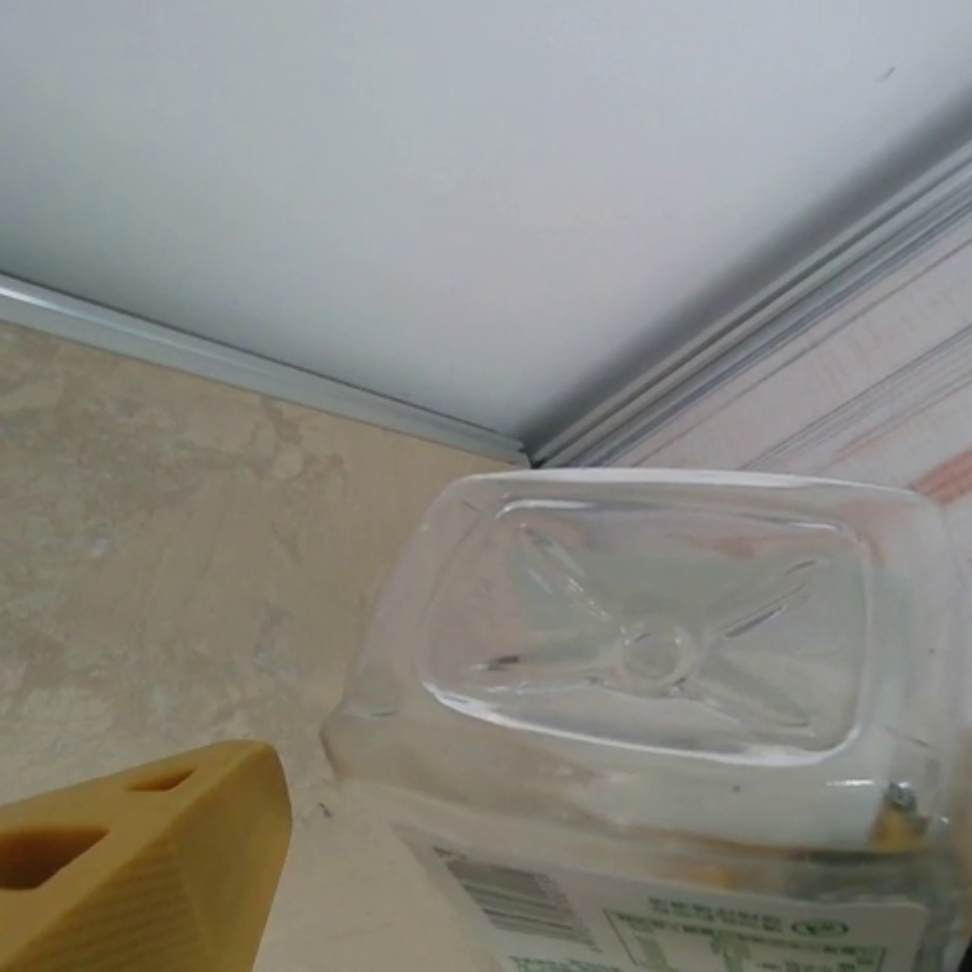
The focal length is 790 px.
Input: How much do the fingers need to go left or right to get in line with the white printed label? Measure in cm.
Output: left: 0.6
